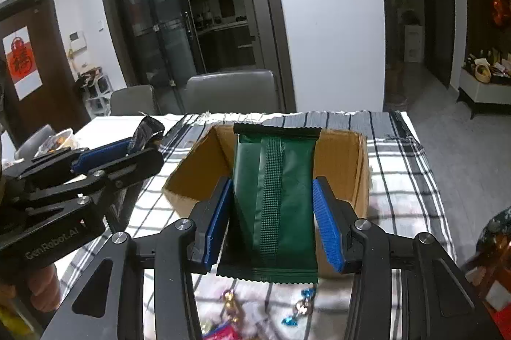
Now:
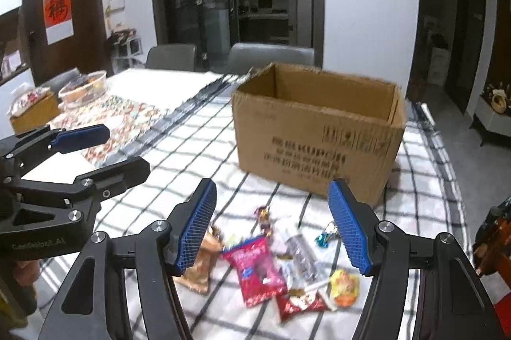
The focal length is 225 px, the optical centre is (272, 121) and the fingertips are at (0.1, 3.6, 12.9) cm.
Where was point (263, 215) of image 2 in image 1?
[229, 300]
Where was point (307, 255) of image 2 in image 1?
[276, 336]
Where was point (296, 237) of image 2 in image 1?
[263, 321]
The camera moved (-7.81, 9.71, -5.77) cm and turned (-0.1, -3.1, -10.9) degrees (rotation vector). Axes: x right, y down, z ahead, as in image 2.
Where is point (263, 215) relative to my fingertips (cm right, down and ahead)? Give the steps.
In image 1: (229, 300)
Lens distortion: too large to triangulate
Depth ≈ 28.3 cm
Right of the camera ≈ -1.1 cm
Down from the camera ≈ 12.7 cm
From the fingertips = (right, down, depth) − fingertips = (-1.1, 12.7, 28.3) − (0.1, 3.6, 12.9) = (-1.2, 9.1, 15.4) cm
Is that point where the fingertips would close? no
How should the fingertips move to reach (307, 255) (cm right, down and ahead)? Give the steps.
In image 1: (276, 336)
Lens distortion: too large to triangulate
Depth ≈ 23.2 cm
Right of the camera ≈ 4.2 cm
Down from the camera ≈ 16.0 cm
From the fingertips = (right, down, depth) − fingertips = (4.2, 16.0, 23.2) − (0.1, 3.6, 12.9) = (4.1, 12.4, 10.3) cm
Is that point where the fingertips would close? no
